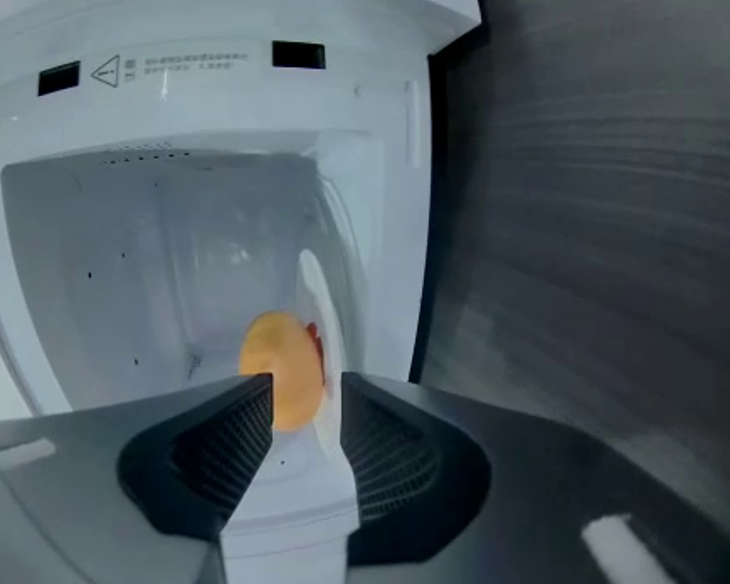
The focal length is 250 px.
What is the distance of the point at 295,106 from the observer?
8.2cm

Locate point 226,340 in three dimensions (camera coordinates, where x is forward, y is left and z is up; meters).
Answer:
(0.370, 0.218, -0.085)

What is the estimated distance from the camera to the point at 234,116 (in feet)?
0.241

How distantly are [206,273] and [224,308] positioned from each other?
0.209 feet

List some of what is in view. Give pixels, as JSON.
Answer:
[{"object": "plate", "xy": [322, 305]}, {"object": "food", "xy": [283, 367]}]

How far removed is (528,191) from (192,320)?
41.0 centimetres

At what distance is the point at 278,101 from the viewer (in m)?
0.078

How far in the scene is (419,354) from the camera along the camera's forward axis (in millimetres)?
194

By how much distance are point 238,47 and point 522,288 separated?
0.517ft

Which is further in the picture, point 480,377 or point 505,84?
point 480,377

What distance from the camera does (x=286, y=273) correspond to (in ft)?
1.097

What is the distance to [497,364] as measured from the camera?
0.133 m

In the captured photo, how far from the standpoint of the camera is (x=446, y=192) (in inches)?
5.56

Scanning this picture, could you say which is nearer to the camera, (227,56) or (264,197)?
(227,56)

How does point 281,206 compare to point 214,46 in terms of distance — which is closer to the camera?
point 214,46

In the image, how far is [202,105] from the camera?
0.217ft

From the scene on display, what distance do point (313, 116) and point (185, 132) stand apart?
0.171ft

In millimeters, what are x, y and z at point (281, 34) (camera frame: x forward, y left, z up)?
(64, 27, 98)
